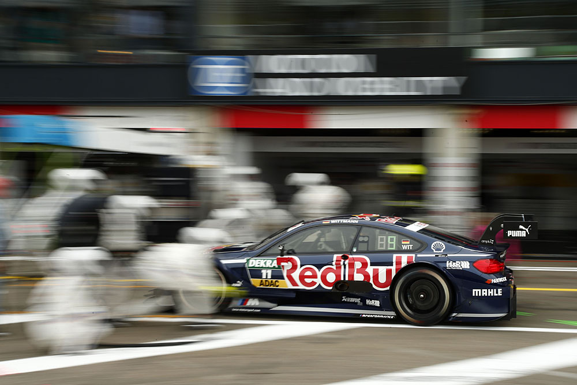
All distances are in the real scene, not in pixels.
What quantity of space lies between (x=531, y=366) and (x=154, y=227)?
15.1 m

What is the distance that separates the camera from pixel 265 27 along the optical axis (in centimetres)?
2630

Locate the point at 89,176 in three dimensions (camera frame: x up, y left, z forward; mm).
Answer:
(149, 1831, 11211)

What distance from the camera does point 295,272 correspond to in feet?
43.6

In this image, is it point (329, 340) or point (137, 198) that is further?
point (137, 198)

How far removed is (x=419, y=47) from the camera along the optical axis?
82.2 ft

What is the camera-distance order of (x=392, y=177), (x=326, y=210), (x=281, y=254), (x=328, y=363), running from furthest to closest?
(x=392, y=177)
(x=326, y=210)
(x=281, y=254)
(x=328, y=363)

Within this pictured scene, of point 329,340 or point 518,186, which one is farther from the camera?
point 518,186

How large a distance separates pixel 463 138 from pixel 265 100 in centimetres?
425

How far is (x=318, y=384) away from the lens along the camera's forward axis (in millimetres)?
9516

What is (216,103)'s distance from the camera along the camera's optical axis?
85.9 feet

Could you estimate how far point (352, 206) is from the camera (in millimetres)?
26328

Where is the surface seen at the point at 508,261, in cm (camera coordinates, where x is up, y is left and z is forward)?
(-119, -382, 2114)

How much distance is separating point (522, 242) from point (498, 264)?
1244 cm

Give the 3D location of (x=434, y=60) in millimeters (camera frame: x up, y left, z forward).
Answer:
(2687, -2976, 24859)

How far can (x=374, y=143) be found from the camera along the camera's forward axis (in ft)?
86.9

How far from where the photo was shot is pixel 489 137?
25.6 m

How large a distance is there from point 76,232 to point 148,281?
163 centimetres

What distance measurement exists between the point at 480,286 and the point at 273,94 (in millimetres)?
13927

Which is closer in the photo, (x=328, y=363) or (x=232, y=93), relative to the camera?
(x=328, y=363)

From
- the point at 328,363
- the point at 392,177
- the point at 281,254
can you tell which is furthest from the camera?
the point at 392,177

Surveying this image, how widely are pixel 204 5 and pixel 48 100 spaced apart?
4.13 metres

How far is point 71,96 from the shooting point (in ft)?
88.8
